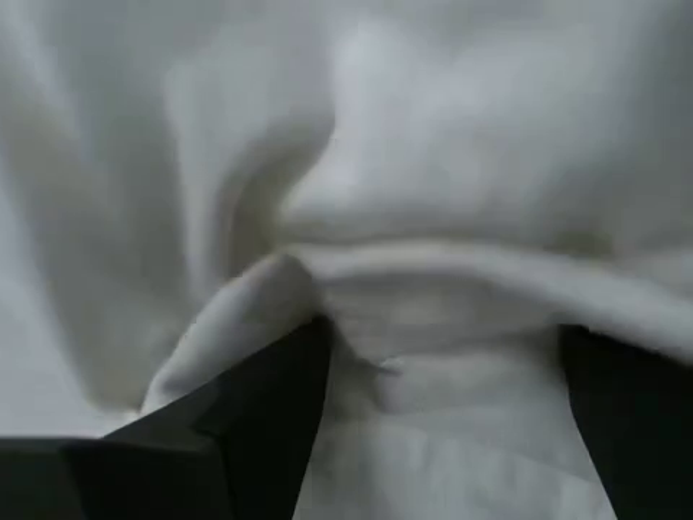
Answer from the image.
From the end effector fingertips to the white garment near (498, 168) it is 4 centimeters.
